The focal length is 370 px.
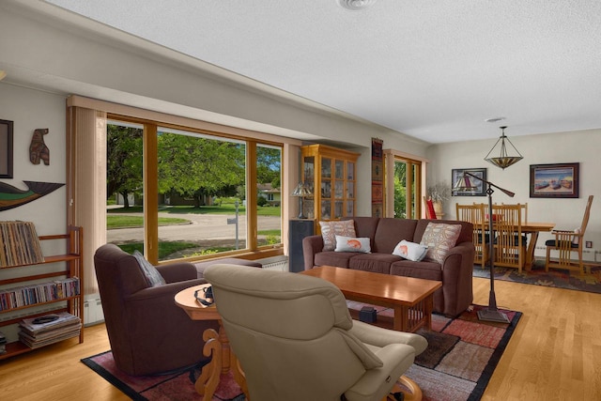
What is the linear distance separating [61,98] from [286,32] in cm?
207

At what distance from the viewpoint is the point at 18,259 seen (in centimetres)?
268

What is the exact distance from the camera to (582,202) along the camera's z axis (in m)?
6.77

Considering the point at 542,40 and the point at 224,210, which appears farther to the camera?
the point at 224,210

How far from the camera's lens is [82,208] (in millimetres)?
3246

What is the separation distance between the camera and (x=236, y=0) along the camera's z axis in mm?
2209

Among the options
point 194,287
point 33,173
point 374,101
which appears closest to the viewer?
point 194,287

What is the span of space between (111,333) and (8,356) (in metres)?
0.86

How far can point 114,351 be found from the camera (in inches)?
99.6

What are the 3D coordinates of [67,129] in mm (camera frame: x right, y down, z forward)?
(-2038, -623, 3217)

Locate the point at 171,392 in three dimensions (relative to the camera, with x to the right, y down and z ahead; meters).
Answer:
(-0.80, 1.19, 2.28)

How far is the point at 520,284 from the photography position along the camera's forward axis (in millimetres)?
5027

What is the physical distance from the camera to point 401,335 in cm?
183

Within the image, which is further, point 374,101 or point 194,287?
point 374,101

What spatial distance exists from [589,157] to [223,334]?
292 inches

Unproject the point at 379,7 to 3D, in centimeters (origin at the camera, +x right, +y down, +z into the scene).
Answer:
(49, -119, 228)

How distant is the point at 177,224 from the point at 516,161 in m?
5.35

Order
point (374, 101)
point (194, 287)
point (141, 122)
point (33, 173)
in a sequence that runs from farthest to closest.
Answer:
point (374, 101)
point (141, 122)
point (33, 173)
point (194, 287)

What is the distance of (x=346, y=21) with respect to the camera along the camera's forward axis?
8.06 ft

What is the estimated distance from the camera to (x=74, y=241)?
3133 mm

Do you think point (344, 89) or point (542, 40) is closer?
point (542, 40)

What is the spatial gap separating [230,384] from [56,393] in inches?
41.7

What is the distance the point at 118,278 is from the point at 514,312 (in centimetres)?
373
